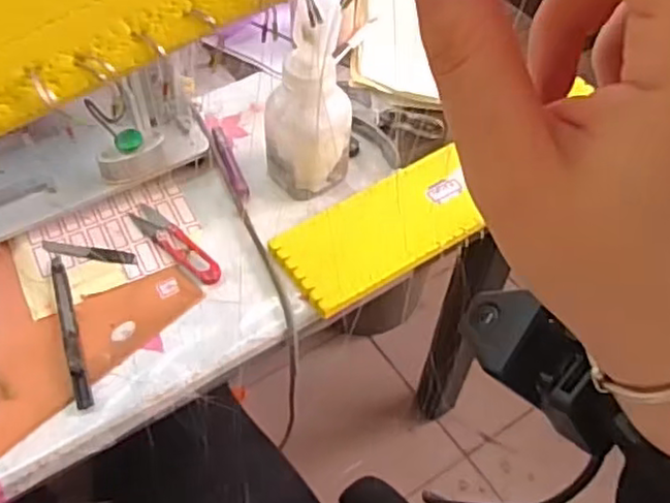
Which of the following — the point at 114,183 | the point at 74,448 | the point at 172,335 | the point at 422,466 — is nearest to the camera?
the point at 74,448

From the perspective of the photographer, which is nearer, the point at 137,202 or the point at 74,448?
the point at 74,448

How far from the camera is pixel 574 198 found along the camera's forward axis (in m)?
0.151

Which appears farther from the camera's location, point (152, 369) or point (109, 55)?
point (152, 369)

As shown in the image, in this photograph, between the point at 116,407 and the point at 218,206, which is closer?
the point at 116,407

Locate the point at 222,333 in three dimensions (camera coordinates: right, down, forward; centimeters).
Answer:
(-8.5, 6.1, 51.7)

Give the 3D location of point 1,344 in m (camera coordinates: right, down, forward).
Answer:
(-0.243, 0.068, 0.492)

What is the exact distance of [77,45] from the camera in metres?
0.137

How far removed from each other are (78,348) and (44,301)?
0.053m

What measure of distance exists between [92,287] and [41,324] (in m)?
0.047

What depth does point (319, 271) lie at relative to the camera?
53.5 cm

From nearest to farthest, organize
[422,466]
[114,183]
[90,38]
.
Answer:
1. [90,38]
2. [114,183]
3. [422,466]

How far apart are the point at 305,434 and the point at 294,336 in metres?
0.716

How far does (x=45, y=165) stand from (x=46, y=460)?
257 mm

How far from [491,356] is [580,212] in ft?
0.320

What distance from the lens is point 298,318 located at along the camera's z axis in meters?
0.524

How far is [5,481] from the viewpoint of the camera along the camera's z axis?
1.463 ft

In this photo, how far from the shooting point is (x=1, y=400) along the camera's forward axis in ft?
1.546

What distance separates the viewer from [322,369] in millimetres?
1190

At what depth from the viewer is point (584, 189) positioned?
14.9 cm

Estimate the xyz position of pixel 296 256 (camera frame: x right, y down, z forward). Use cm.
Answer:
(-3.0, 0.4, 54.3)

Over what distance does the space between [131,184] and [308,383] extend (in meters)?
0.685

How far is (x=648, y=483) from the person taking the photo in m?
0.261
